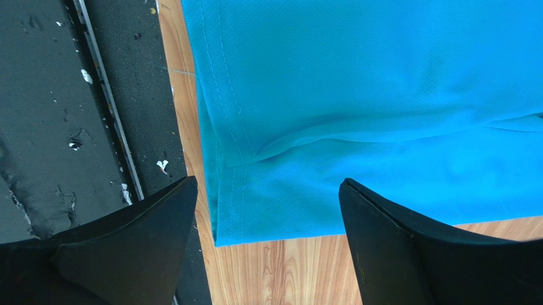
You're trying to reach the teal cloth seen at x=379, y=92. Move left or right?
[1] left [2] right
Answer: [2] right
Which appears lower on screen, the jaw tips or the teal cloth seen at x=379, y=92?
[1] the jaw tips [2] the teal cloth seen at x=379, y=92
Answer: [1] the jaw tips
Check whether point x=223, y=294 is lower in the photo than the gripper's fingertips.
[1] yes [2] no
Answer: [1] yes
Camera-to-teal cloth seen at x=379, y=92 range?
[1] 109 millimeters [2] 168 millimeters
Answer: [2] 168 millimeters
